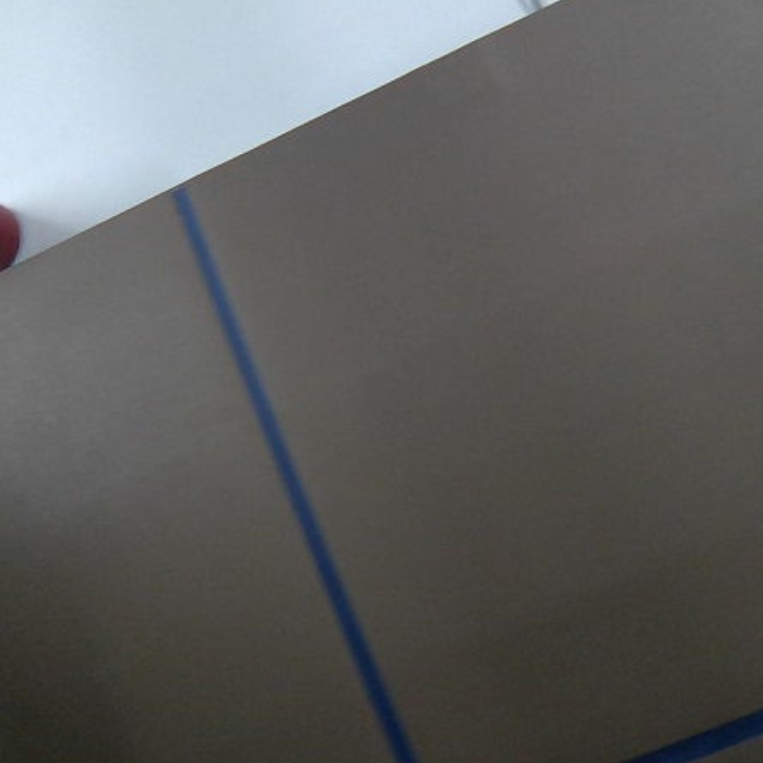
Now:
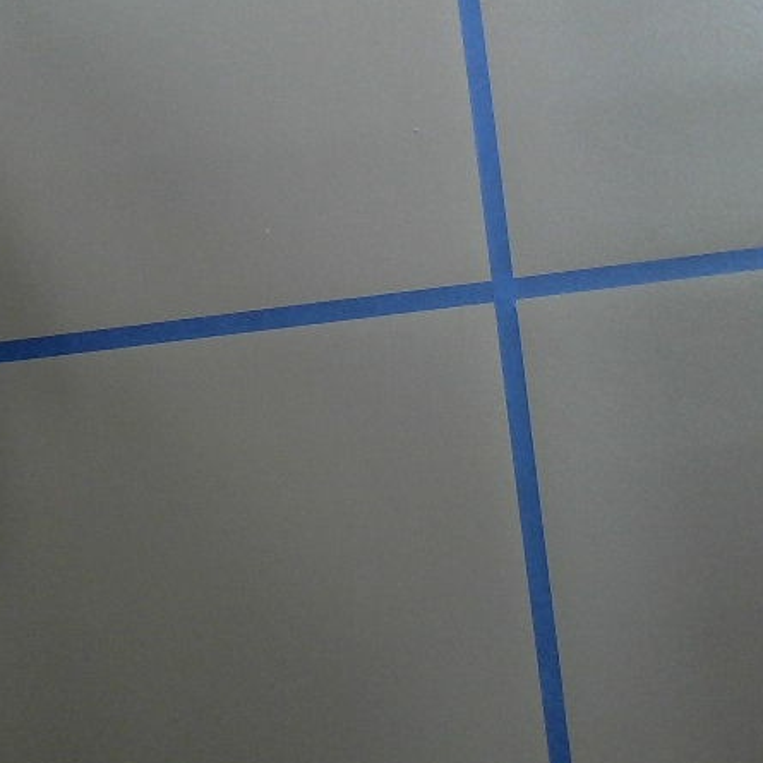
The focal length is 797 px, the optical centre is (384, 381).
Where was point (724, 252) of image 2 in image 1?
[637, 757]
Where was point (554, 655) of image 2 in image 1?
out of view
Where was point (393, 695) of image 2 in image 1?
out of view
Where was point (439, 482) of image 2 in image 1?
out of view
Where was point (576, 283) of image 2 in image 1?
out of view
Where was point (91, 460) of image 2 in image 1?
out of view
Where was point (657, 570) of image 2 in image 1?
out of view
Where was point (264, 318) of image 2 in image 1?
out of view
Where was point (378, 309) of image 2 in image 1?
out of view
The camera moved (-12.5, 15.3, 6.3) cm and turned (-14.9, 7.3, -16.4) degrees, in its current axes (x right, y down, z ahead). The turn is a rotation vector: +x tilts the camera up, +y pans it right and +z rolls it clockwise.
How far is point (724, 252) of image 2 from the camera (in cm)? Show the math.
Match in image 1: (637, 757)
Lens distortion: small
Corrected for the turn = (637, 757) rotated by (14.9, -7.3, 16.4) degrees = (438, 558)
Shift in y = 558 - 252 = 306 px
Pixels from centre = 558 - 381 = 177 px
Depth = (focal length · move down - pixels from centre · move ahead) / shift = (797 · 15.3 - 177 · 6.3) / 306 = (12194.1 - 1115.1) / 306 = 11079 / 306 = 36.2 cm
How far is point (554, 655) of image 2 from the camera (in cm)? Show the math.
Match in image 1: out of view, so can't triangulate
Depth ≈ 36.4 cm
